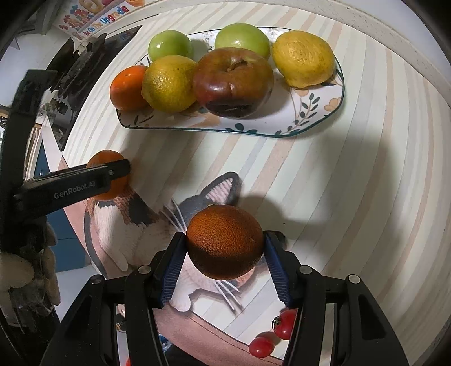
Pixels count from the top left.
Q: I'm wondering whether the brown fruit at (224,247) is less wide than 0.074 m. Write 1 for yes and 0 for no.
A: 1
